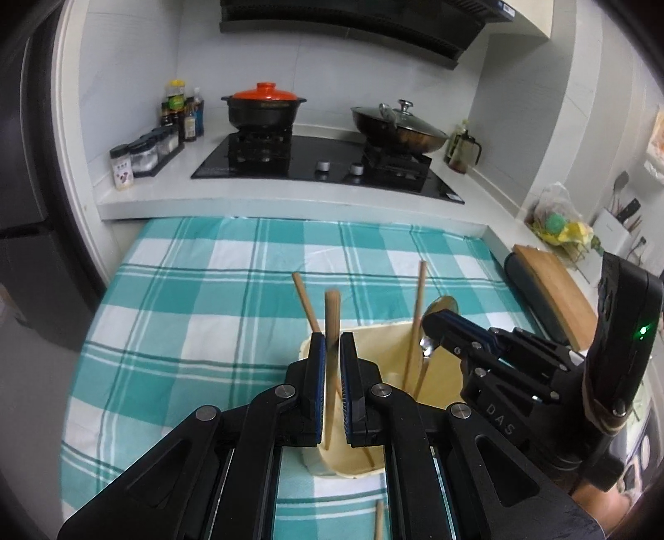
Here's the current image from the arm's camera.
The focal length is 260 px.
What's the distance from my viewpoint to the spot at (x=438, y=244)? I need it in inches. 22.6 in
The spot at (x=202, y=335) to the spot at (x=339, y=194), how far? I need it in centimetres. 40.6 cm
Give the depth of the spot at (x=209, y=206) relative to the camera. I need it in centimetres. 48.6 cm
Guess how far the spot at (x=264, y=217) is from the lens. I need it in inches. 20.8 in
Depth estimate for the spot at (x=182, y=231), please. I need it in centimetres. 46.3 cm
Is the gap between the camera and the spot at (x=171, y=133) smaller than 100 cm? yes
